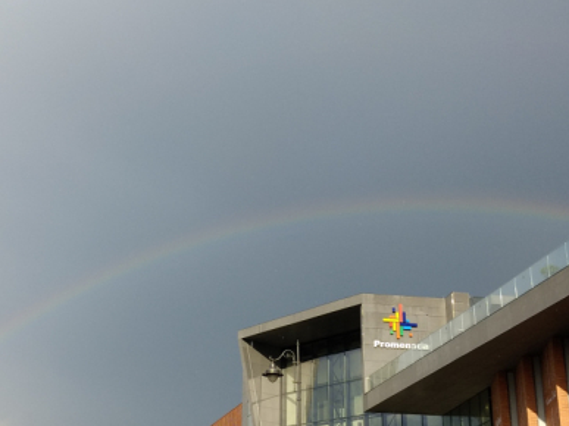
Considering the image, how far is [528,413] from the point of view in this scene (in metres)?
38.7

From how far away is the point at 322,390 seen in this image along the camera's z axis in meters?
59.0

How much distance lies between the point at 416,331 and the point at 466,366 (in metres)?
15.0

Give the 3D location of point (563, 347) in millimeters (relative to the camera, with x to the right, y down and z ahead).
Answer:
(13104, 6388, 36504)

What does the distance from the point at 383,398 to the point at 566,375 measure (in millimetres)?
12958

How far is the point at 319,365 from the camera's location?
198ft

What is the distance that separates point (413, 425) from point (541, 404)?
16.2 m

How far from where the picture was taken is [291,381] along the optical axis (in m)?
62.1

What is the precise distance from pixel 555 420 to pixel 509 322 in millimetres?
5636

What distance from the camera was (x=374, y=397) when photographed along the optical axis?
4695 cm

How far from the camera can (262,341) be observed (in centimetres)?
6454

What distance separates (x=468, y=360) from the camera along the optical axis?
39.2 m

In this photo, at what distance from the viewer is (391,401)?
46.9 metres

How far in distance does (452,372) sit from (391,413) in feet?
37.8

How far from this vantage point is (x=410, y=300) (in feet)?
185

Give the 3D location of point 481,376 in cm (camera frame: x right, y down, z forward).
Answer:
(1100, 923, 4311)

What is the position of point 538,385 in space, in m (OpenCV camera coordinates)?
(12.79, 8.76, 38.90)
